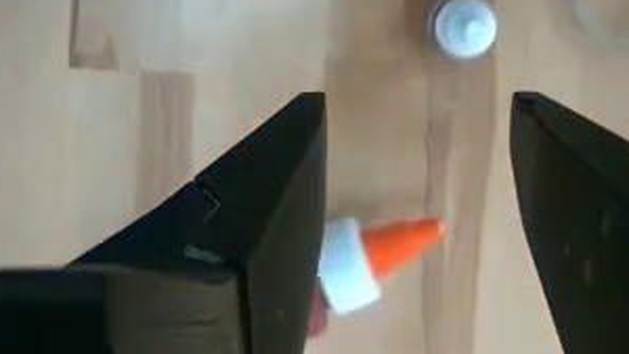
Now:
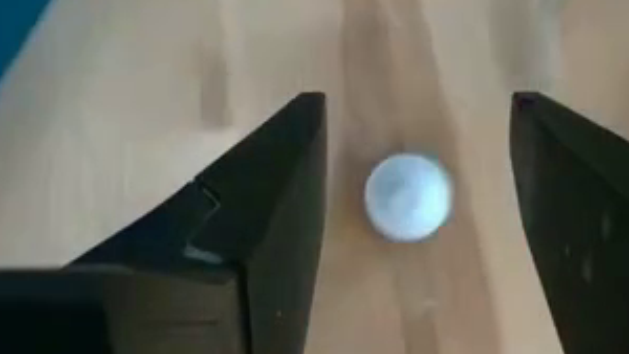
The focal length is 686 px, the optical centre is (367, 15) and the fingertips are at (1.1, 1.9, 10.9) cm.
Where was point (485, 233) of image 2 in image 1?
[499, 70]
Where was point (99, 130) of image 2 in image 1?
out of view
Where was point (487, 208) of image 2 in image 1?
[505, 53]
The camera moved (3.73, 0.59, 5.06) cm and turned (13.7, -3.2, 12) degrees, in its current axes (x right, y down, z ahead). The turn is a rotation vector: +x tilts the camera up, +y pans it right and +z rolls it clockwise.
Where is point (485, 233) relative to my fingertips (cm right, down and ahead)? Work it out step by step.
In image 1: (499, 70)
Lens distortion: small
Without the rotation = (499, 70) rotated by (-13.7, 3.2, -12) degrees = (573, 207)
Parallax in x = 573 - 485 = 88 px
Pixels from centre = 573 - 367 = 206 px
Depth = (focal length * move right - pixels from centre * move ahead) / parallax = (686 * 3.73 - 206 * 5.06) / 88 = (2558.78 - 1042.36) / 88 = 1516.42 / 88 = 17.2 cm
Right of the camera = (x - centre x) * depth / focal length = (485 - 367) * 17.2 / 686 = 3.0 cm
Down from the camera = (y - centre y) * depth / focal length = (233 - 15) * 17.2 / 686 = 5.5 cm
Offset = (right, down, depth) - fingertips = (3.0, 5.5, 17.2) - (1.1, 1.9, 10.9) = (1.9, 3.6, 6.3) cm
Between the fingers? no
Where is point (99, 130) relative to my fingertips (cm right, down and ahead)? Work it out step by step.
In image 1: out of view, so can't triangulate
Depth by eye ~ 18.3 cm
Right of the camera = (x - centre x) * depth / focal length = (99 - 367) * 18.3 / 686 = -7.1 cm
Down from the camera = (y - centre y) * depth / focal length = (130 - 15) * 18.3 / 686 = 3.1 cm
Offset = (right, down, depth) - fingertips = (-7.1, 3.1, 18.3) - (1.1, 1.9, 10.9) = (-8.2, 1.2, 7.4) cm
Between the fingers? no
